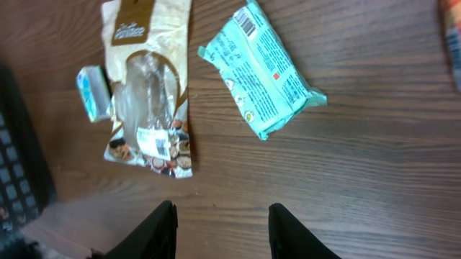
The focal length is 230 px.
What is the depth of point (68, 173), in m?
0.49
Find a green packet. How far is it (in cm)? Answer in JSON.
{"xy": [272, 93], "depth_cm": 21.7}
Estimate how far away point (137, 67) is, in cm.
27.9
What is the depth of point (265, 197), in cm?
28.1
